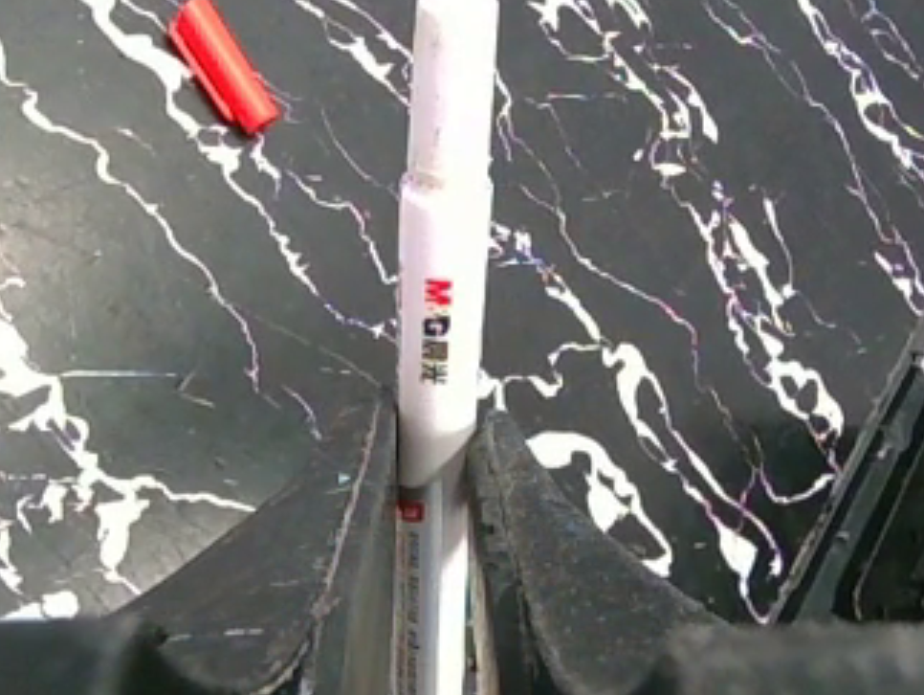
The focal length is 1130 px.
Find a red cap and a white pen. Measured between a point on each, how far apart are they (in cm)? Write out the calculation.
Red cap: pixel (208, 44), depth ≈ 32.4 cm
White pen: pixel (454, 15), depth ≈ 10.8 cm
Offset across the image ≈ 8.3 cm
Depth offset = 32.4 − 10.8 = 21.6 cm
Total distance = √(offset across the image² + depth offset²) = √(8.3² + 21.6²) = 23.1 cm
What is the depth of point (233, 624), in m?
0.079
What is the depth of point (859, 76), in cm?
52.0
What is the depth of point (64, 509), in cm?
27.8
